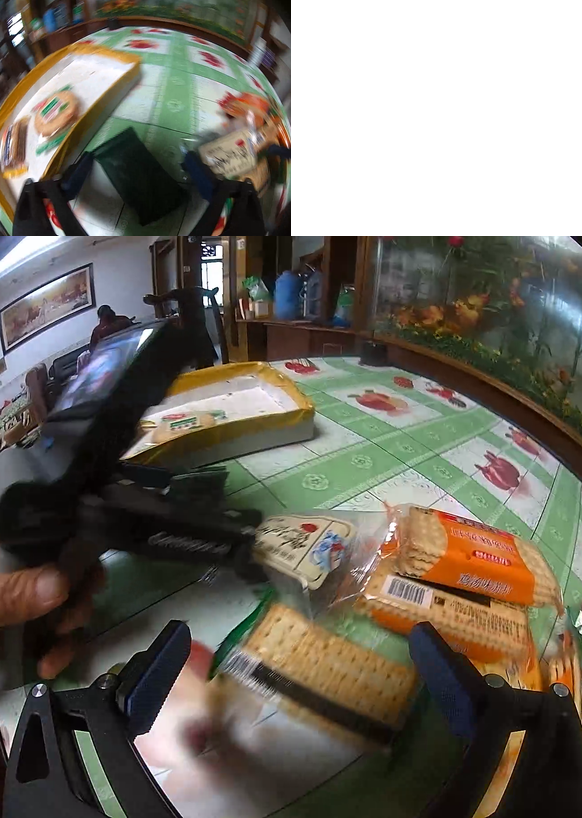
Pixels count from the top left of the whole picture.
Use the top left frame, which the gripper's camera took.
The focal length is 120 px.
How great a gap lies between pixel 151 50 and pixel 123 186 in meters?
0.28

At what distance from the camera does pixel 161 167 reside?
108mm

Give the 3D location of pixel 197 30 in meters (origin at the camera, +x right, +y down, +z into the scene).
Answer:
(0.508, -0.825, 0.801)

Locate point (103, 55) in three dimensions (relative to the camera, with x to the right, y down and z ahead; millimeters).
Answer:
(-74, -114, 181)

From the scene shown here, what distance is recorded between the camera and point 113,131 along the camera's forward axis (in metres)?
0.13

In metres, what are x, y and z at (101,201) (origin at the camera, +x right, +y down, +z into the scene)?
(-0.039, 0.079, 0.083)

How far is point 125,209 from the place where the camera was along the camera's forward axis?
0.08 m

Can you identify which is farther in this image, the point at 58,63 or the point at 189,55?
the point at 189,55

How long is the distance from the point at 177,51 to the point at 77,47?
0.794 ft

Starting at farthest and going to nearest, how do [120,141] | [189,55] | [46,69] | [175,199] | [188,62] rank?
[189,55] > [188,62] > [46,69] > [120,141] > [175,199]

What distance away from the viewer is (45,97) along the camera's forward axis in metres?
0.15

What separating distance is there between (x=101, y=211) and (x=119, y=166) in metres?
0.05

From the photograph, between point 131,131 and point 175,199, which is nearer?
point 175,199

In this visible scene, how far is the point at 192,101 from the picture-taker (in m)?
0.16

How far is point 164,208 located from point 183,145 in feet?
0.23

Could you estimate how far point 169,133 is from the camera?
0.13 meters

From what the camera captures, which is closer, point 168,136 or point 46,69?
point 168,136

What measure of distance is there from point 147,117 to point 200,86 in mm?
119

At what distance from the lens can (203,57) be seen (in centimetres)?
26.8

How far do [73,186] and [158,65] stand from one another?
0.23m

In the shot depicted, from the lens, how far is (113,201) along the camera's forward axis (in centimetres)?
8.5

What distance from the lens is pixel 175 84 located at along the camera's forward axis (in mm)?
182

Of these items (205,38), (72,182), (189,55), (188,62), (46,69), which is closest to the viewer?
(72,182)
